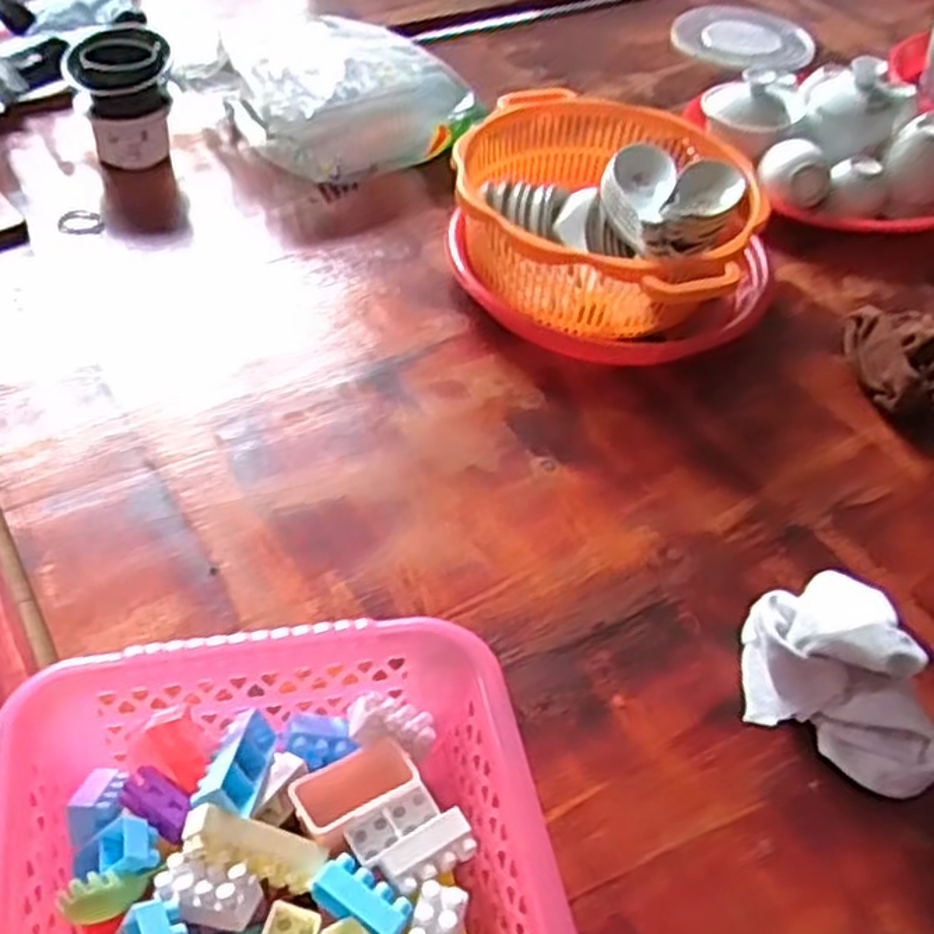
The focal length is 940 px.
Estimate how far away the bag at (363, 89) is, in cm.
81.9
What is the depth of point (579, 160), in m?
0.652
